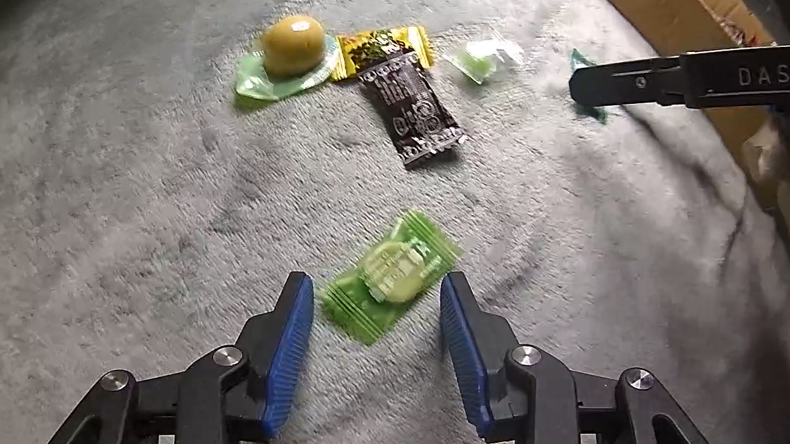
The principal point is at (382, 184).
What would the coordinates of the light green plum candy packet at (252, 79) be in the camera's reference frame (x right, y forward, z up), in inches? (-2.1, 6.3, 1.7)
